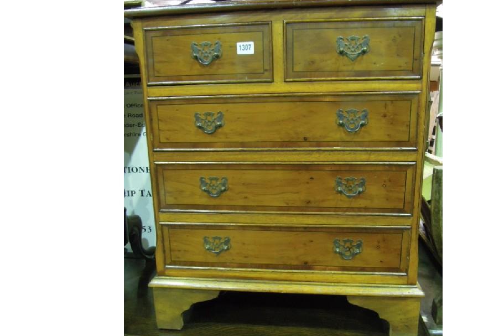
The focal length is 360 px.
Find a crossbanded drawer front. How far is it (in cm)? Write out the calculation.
Position in the image: (287, 122)
Opposite edges: (151, 124), (415, 120)
Size in the image = sqrt((415 - 151)**2 + (124 - 120)**2) = 264 px
Real size ~ 51.6 cm
Distance = focal length * real size / size in the image = 360 * 51.6 / 264 = 70.4 cm
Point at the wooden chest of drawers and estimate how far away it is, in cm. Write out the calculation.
Position in the image: (287, 150)
Opposite edges: (282, 3), (293, 291)
Size in the image = sqrt((293 - 282)**2 + (291 - 3)**2) = 288 px
Real size ~ 57.4 cm
Distance = focal length * real size / size in the image = 360 * 57.4 / 288 = 71.8 cm
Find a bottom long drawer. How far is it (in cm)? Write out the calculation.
Position in the image: (285, 248)
Opposite edges: (163, 244), (408, 249)
Size in the image = sqrt((408 - 163)**2 + (249 - 244)**2) = 245 px
Real size ~ 51.0 cm
Distance = focal length * real size / size in the image = 360 * 51.0 / 245 = 74.9 cm
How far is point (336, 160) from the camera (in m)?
0.713
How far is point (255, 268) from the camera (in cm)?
77.2
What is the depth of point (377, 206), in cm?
72.4
